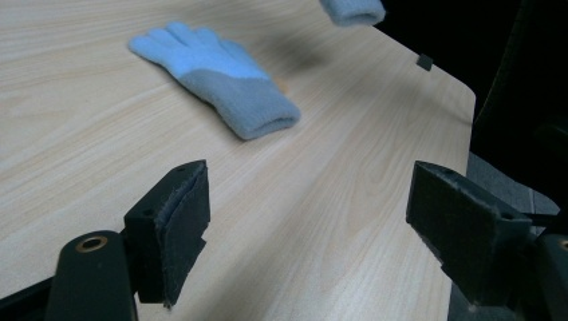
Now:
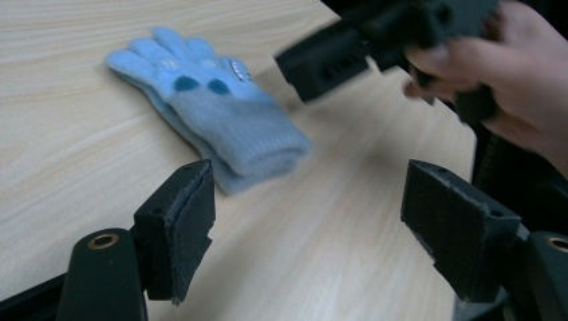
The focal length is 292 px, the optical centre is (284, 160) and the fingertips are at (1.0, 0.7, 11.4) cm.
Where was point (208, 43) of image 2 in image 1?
[212, 30]
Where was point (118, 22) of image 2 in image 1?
[135, 17]
